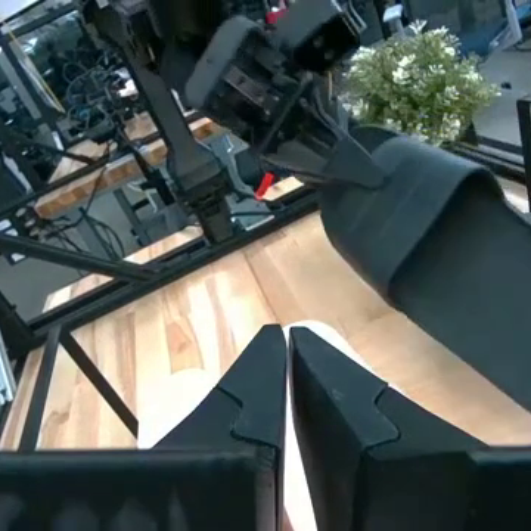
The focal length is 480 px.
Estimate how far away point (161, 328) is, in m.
0.670
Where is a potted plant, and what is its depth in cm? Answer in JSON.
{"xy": [419, 90], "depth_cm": 54.2}
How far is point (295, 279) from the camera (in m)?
0.636
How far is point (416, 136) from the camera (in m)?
0.551
